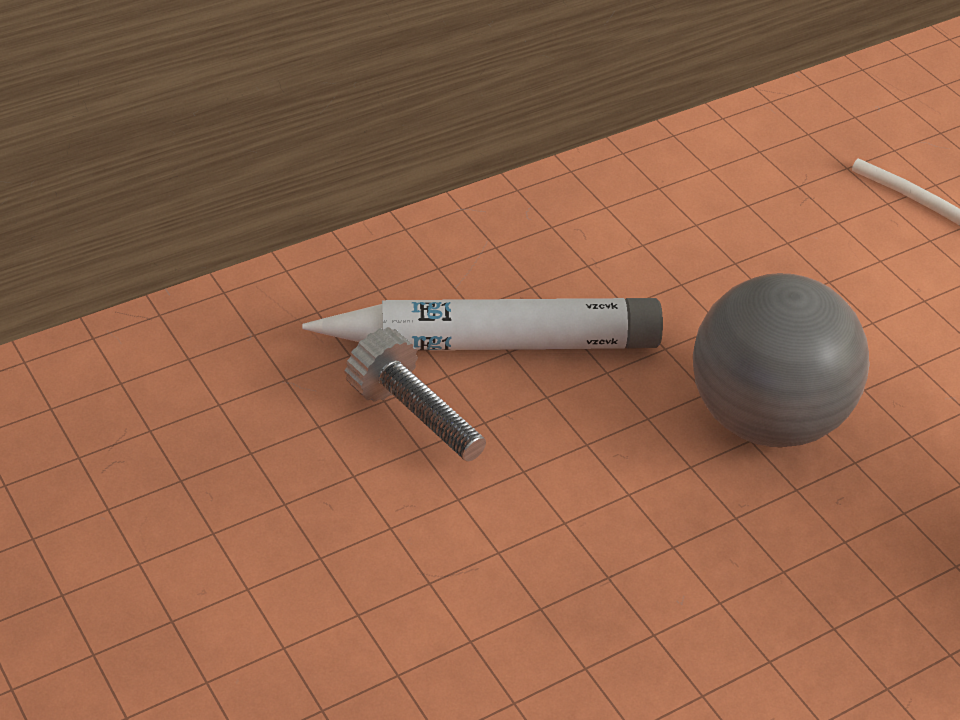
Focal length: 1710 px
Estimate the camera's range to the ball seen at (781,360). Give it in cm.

About 52.9 centimetres

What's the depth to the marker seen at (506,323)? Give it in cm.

About 58.3 centimetres

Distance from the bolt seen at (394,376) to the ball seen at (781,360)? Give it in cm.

About 12.6 centimetres

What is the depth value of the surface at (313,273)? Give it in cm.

About 61.8 centimetres

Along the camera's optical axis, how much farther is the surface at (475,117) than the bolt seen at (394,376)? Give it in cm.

About 116.6 centimetres

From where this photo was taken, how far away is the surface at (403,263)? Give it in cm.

About 62.5 centimetres

